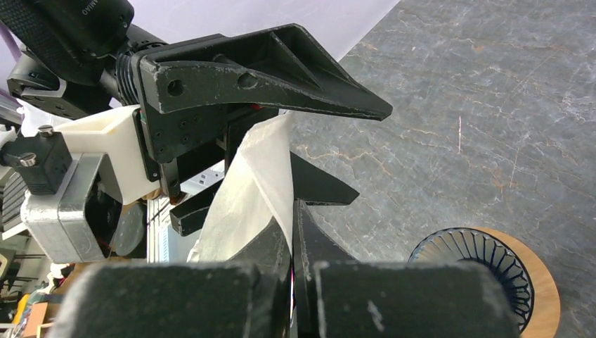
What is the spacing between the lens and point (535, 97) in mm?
443

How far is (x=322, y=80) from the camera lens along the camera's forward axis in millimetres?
171

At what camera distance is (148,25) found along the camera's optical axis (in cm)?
63.2

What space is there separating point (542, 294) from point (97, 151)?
1.124ft

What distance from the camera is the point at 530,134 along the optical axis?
0.430 metres

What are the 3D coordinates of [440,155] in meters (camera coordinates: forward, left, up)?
(0.504, -0.240, 0.024)

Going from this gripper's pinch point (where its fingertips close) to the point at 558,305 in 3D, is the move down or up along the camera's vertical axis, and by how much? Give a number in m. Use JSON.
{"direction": "down", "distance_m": 0.093}

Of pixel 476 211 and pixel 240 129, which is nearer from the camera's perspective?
pixel 240 129

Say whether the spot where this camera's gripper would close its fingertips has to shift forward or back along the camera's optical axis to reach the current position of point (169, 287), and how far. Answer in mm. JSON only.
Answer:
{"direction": "back", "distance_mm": 117}

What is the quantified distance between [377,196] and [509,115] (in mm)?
239

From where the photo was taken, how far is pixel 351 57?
2.421 feet

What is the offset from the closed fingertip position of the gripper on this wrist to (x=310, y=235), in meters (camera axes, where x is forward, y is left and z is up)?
(-0.052, -0.006, -0.004)

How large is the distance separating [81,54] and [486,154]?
50.4 cm

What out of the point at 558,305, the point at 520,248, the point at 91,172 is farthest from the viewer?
the point at 520,248

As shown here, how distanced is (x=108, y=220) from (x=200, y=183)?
314mm

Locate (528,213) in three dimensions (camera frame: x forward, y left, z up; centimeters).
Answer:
(39.7, -30.8, -5.7)

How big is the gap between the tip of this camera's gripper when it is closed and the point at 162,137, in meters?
0.076

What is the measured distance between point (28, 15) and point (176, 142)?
0.096 m

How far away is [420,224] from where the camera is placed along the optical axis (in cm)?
48.3

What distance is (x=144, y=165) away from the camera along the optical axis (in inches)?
6.76

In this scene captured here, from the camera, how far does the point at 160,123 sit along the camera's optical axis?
152 mm

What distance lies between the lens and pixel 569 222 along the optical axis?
1.208 ft

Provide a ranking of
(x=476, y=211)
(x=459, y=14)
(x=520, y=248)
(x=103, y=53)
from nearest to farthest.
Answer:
(x=103, y=53), (x=520, y=248), (x=476, y=211), (x=459, y=14)

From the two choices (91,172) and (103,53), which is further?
(103,53)

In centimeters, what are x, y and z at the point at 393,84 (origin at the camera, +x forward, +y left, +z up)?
(62.2, -20.0, 17.6)
